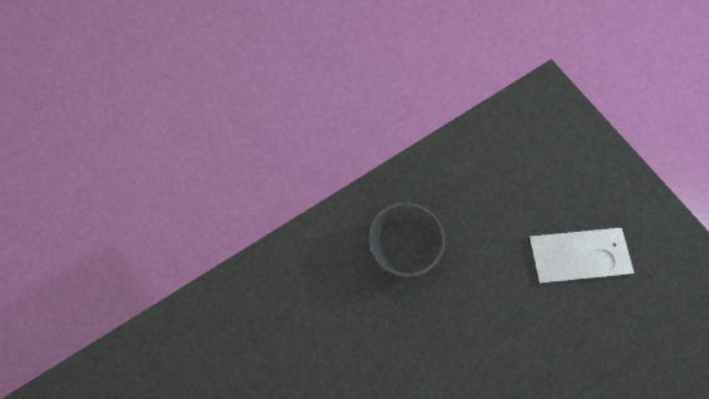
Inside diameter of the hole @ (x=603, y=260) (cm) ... 3.7 cm
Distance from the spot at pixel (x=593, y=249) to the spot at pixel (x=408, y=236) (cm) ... 28.8 cm
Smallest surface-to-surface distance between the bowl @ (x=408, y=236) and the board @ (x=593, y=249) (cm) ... 14.6 cm
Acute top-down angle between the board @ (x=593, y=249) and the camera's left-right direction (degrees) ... 6 degrees
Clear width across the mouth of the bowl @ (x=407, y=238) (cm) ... 10.6 cm
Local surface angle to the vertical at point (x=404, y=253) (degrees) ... 90 degrees
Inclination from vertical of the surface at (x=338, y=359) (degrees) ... 90 degrees
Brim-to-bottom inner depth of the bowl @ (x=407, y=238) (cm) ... 4.4 cm
